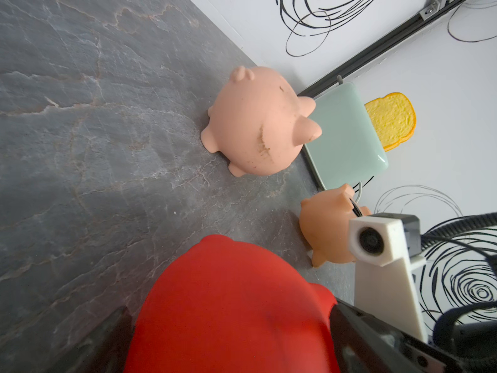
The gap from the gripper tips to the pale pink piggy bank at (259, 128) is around 15.7 cm.
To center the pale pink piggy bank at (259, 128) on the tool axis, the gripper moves 3.0 cm right and 4.5 cm up.
